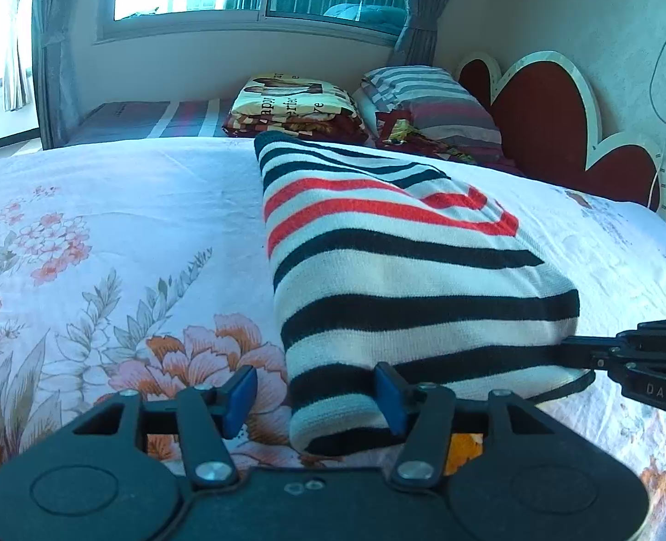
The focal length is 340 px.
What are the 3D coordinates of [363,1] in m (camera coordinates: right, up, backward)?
(0.204, 1.608, -1.557)

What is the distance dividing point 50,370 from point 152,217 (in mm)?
152

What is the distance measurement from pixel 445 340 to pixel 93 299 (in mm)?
211

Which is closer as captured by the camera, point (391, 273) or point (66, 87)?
point (391, 273)

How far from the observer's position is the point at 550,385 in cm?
16.8

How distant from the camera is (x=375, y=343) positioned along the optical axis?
0.156 m

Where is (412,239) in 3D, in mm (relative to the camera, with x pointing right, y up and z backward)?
(49, 19, -206)

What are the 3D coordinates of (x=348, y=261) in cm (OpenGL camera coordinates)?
(0.8, 0.5, -17.8)

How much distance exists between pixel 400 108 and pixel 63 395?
1.369 m

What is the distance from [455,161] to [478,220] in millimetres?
1077

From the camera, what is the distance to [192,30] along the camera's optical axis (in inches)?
49.58

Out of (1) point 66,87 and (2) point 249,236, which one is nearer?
(2) point 249,236

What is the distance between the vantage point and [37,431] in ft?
0.352

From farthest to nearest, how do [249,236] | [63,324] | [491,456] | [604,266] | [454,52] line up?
[454,52] > [604,266] > [249,236] > [63,324] > [491,456]

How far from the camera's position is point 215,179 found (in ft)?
1.021

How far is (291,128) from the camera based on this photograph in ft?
3.628

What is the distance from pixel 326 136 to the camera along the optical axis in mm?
1136

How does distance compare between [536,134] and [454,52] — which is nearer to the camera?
[536,134]

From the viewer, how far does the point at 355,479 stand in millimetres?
58

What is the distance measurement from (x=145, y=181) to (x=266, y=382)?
0.243 m

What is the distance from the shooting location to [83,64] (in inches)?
44.75

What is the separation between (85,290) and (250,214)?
0.146 meters

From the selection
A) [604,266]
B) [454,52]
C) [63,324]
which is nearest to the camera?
[63,324]
